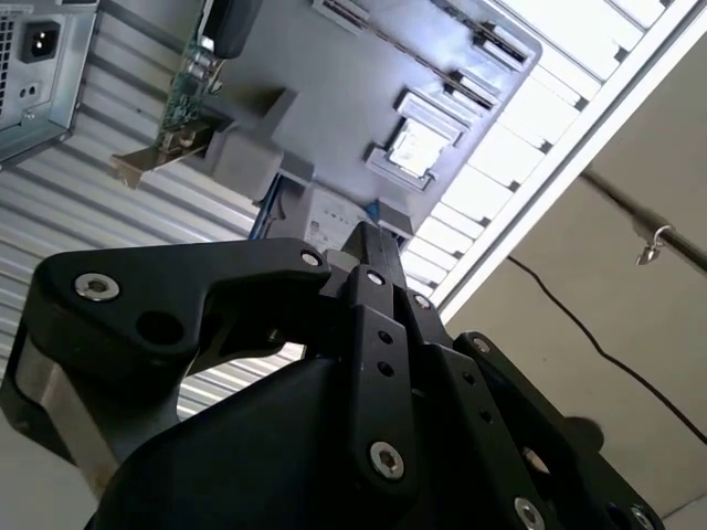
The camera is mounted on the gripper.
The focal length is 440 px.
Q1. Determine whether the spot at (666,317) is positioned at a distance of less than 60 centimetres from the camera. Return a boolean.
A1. false

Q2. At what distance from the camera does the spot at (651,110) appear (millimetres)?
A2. ~1109 millimetres

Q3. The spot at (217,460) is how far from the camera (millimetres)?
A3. ~58 millimetres

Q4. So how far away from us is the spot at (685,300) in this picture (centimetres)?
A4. ~145.4 centimetres

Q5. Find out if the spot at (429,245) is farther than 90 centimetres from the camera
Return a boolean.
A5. false

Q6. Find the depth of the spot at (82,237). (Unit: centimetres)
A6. ~39.7 centimetres

